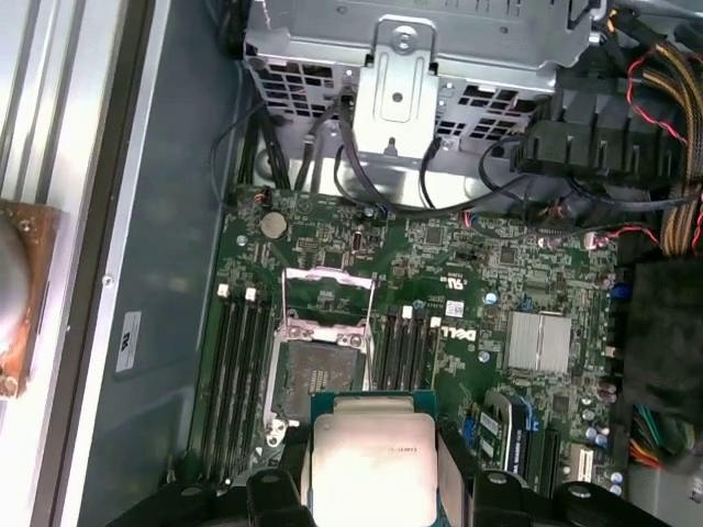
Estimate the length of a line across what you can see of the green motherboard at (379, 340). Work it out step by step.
Actual span ≈ 30.2 cm
Opposite edges: (206, 335), (604, 348)
Span in the image = √((604 − 206)² + (348 − 335)²) = 398 px
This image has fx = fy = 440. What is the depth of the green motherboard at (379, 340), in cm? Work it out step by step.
Distance from the camera = focal length × actual span / span in the image = 440 × 30.2 / 398 = 33.4 cm
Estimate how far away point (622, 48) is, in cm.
24.9
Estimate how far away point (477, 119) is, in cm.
31.4
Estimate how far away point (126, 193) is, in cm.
18.8
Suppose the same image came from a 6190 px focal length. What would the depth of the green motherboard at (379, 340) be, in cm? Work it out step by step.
Distance from the camera = focal length × actual span / span in the image = 6190 × 30.2 / 398 = 469.7 cm
